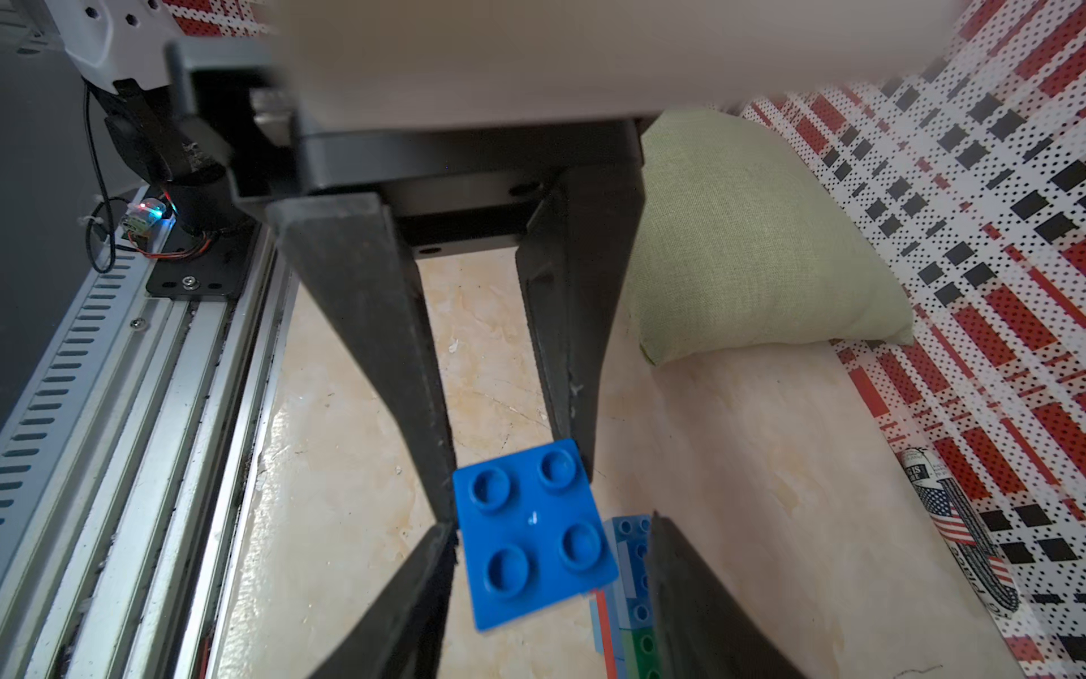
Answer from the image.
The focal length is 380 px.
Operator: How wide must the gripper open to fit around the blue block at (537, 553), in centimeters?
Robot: 3.1 cm
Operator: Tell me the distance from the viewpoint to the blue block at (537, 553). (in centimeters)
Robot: 8.5 cm
